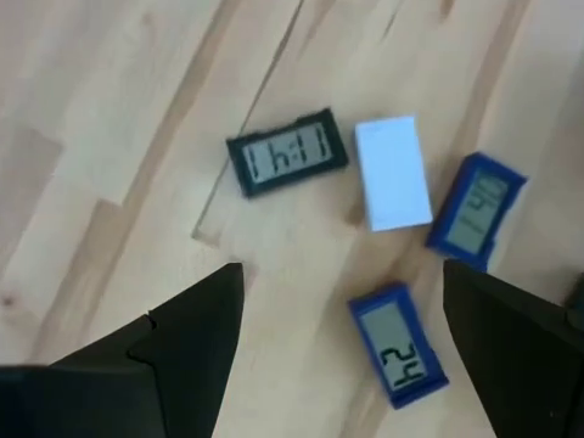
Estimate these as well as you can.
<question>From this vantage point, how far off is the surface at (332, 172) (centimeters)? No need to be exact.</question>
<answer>23 cm</answer>
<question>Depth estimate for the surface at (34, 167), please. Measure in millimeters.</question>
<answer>237 mm</answer>
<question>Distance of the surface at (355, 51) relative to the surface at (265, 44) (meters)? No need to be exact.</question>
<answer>0.05 m</answer>
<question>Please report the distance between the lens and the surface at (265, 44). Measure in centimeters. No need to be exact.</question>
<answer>24 cm</answer>
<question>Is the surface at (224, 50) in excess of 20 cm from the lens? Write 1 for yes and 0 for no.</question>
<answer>1</answer>
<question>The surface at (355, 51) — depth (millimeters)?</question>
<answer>239 mm</answer>
